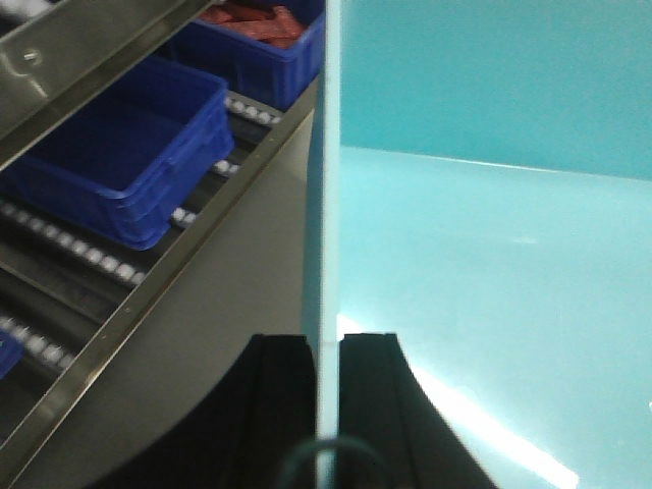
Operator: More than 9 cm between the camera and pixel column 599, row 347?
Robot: yes
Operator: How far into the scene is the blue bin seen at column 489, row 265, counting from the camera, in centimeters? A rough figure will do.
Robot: Relative to the camera, the blue bin seen at column 489, row 265 sits at a depth of 22 cm.
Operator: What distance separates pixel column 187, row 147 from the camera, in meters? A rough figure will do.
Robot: Looking through the camera, pixel column 187, row 147 is about 0.95 m away.
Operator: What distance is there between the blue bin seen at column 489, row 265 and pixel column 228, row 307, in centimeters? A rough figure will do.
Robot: The estimated distance from pixel column 228, row 307 to the blue bin seen at column 489, row 265 is 96 cm.
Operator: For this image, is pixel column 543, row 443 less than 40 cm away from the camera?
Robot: yes
